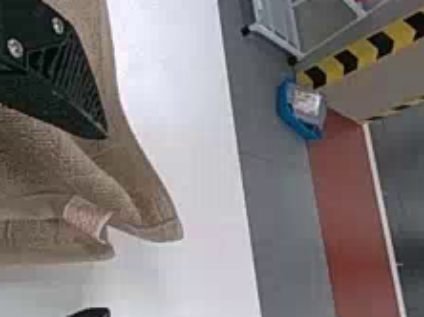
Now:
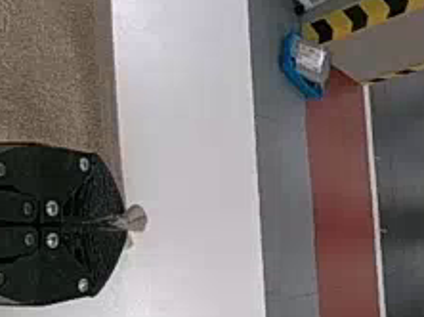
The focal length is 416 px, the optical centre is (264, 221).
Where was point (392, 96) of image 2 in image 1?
[392, 132]
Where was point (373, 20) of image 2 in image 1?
[363, 62]
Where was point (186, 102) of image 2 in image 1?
[164, 134]
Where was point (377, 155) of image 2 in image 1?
[384, 190]
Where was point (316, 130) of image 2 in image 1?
[319, 171]
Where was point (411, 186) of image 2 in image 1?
[423, 218]
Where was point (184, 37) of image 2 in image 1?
[159, 75]
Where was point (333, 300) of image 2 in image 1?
out of view
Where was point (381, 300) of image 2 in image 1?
out of view
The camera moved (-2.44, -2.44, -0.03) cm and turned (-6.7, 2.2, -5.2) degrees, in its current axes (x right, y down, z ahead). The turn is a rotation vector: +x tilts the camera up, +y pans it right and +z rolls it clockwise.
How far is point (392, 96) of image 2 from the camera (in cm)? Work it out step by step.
Match in image 1: (392, 132)
Lens distortion: small
Corrected for the turn = (392, 132) rotated by (6.7, -2.2, 5.2) degrees = (388, 93)
Parallax in x = 388 - 392 = -4 px, too small to triangulate
Estimated depth ≈ 345.5 cm
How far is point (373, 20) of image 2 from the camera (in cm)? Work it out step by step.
Match in image 1: (363, 62)
Lens distortion: small
Corrected for the turn = (363, 62) rotated by (6.7, -2.2, 5.2) degrees = (368, 15)
Parallax in x = 368 - 373 = -5 px, too small to triangulate
Estimated depth ≈ 201.1 cm
